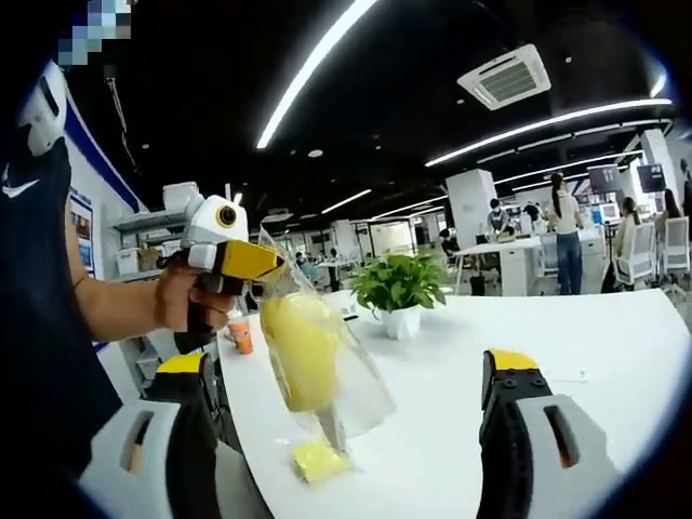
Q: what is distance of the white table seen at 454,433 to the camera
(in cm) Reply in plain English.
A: Seen from the camera, the white table seen at 454,433 lies at a depth of 29.1 centimeters.
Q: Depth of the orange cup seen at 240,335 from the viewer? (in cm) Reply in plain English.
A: The z-distance from the camera to the orange cup seen at 240,335 is 86.7 centimeters.
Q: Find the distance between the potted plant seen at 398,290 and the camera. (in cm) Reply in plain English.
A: Looking through the camera, the potted plant seen at 398,290 is about 69.6 centimeters away.
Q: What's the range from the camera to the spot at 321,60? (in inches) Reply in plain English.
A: The estimated depth of the spot at 321,60 from the camera is 51.5 inches.
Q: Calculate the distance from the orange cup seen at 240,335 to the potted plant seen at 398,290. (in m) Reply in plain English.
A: The straight-line distance between the orange cup seen at 240,335 and the potted plant seen at 398,290 is 0.688 meters.
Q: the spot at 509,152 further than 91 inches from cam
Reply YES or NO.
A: YES
